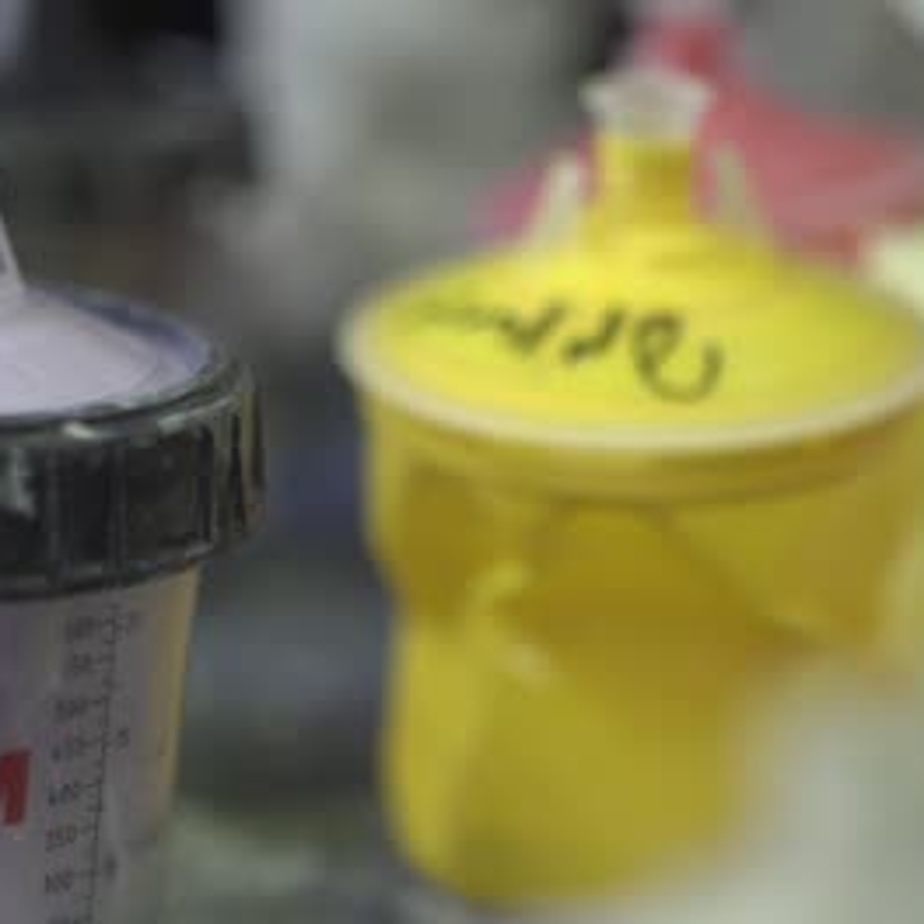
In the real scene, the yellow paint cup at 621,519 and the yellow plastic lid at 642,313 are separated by 3.6 cm, point to point.
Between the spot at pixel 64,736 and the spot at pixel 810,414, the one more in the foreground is the spot at pixel 64,736.
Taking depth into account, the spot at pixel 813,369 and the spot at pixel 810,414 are 0.9 cm apart.
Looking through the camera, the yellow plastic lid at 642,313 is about 56.9 cm away.
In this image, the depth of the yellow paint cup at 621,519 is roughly 58.0 cm.
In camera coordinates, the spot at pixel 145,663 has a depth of 45.7 cm.
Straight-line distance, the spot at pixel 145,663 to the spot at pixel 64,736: 1.5 cm.
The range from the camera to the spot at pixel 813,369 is 56.4 cm.
